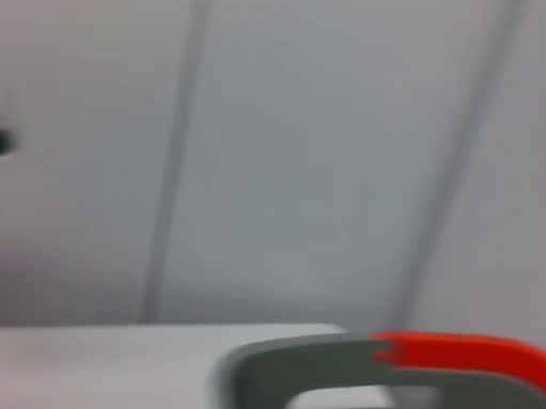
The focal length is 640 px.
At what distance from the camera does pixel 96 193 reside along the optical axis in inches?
27.79

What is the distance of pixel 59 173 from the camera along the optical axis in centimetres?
69.0

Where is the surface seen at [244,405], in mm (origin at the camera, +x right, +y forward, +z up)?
(-18, 403, -125)

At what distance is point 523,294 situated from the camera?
30.10 inches

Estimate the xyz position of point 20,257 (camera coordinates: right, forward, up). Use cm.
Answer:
(-28.0, 72.3, -5.9)

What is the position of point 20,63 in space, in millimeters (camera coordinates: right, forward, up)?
(-246, 637, 138)

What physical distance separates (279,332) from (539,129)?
370 mm

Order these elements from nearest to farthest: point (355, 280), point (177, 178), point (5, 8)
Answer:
point (5, 8) < point (177, 178) < point (355, 280)

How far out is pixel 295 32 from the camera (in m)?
0.675

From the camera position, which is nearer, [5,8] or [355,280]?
[5,8]

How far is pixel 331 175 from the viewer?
751 mm

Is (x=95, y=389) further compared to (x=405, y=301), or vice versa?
(x=405, y=301)

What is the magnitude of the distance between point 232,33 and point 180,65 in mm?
63

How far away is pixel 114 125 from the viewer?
0.677 meters

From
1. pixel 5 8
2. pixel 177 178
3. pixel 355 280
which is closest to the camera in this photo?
pixel 5 8

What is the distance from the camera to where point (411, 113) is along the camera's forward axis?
741 millimetres

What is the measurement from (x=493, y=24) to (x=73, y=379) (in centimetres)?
57.6

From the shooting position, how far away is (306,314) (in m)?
0.827

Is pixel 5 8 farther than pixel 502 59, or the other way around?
pixel 502 59

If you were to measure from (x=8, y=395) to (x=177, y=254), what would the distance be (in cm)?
23.6

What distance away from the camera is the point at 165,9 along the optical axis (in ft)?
2.110

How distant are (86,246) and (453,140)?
443 mm

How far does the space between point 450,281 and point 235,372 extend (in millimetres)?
499
